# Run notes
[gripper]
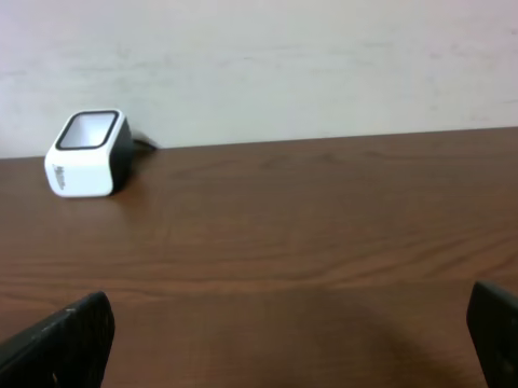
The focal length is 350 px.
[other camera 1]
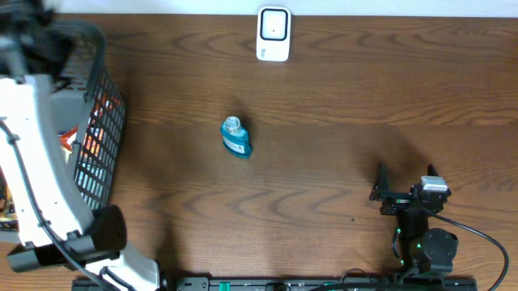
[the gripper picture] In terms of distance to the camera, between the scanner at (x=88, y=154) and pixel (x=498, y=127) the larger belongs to pixel (x=498, y=127).
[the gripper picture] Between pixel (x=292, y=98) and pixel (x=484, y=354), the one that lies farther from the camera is pixel (x=292, y=98).
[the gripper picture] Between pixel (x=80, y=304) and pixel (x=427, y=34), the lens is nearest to pixel (x=80, y=304).
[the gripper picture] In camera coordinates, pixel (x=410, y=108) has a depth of 22.2 in.
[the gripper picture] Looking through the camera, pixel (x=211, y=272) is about 13.6 in away.
